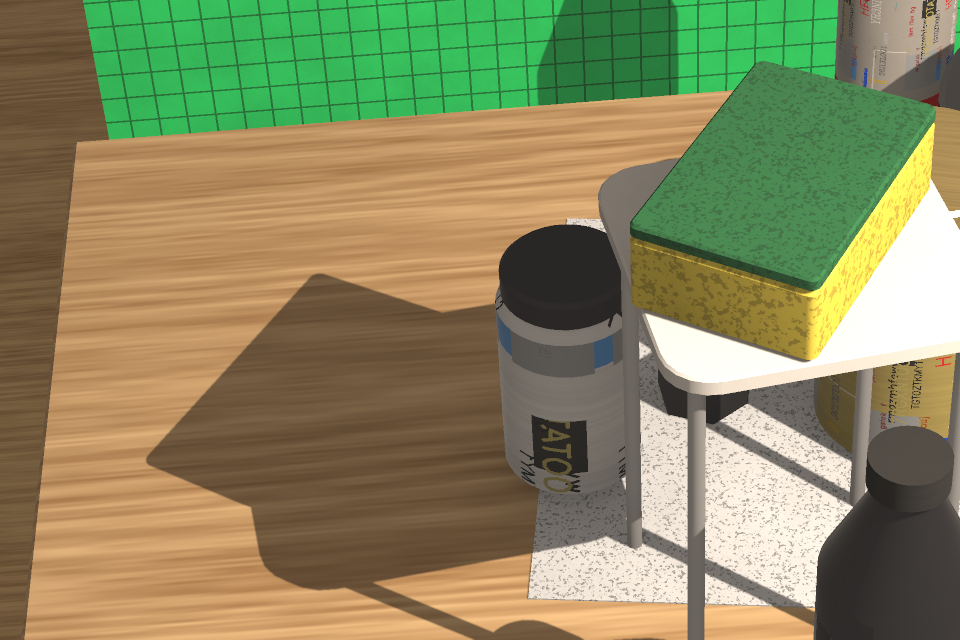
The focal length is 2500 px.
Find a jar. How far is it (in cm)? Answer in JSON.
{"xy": [562, 359], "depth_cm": 107.0}
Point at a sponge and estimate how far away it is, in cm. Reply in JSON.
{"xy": [782, 208], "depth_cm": 89.7}
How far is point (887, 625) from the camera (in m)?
0.89
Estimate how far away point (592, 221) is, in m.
1.28
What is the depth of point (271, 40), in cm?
153.7
